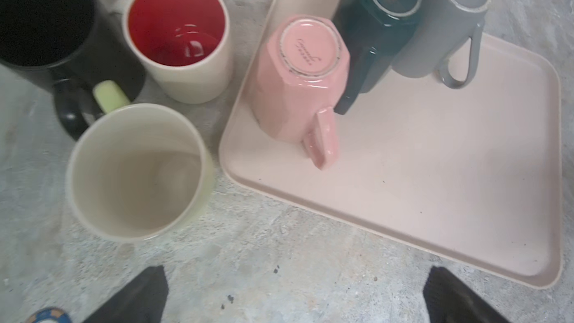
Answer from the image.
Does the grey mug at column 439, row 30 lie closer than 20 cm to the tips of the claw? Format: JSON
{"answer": false}
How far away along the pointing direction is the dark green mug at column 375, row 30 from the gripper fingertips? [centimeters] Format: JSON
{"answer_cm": 17.4}
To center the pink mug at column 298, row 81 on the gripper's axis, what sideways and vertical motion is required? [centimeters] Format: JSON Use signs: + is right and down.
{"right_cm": 0.5, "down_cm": -2.3}
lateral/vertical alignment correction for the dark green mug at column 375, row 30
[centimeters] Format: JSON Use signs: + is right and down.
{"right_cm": 7.0, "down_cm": -4.8}
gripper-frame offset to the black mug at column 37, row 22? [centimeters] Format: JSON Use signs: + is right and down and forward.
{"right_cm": -20.5, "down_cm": -5.6, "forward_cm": 17.5}
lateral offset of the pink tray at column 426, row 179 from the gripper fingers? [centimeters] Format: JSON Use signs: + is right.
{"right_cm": 15.1}
